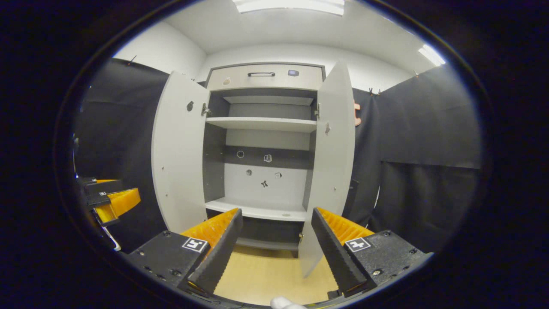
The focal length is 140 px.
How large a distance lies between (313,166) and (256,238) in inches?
21.67

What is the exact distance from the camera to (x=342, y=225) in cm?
9.7

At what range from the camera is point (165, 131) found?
0.298 metres

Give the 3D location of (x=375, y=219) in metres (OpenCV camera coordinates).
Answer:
(0.915, 0.634, 0.886)

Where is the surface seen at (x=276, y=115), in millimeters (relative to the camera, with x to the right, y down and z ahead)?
(4, -291, 790)

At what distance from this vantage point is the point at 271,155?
0.835m

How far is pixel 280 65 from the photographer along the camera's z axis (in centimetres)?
48.4

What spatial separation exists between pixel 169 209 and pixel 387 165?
55.25 inches

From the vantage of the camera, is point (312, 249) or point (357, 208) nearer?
point (312, 249)

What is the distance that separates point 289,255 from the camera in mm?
624

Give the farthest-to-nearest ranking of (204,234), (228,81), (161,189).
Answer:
1. (228,81)
2. (161,189)
3. (204,234)

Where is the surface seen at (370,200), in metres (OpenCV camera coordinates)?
(0.858, 0.434, 0.970)

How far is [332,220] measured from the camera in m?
0.113

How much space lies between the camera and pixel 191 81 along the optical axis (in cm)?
35.4

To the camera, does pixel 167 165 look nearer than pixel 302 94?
Yes

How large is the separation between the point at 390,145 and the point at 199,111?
1.324m

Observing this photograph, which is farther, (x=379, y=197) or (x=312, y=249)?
(x=379, y=197)

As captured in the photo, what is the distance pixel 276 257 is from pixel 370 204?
37.73 inches

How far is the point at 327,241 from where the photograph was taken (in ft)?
0.289

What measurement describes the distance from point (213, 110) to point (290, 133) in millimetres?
463

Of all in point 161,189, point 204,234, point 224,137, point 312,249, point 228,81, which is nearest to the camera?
point 204,234

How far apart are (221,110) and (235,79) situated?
0.812 feet

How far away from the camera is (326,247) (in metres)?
0.086
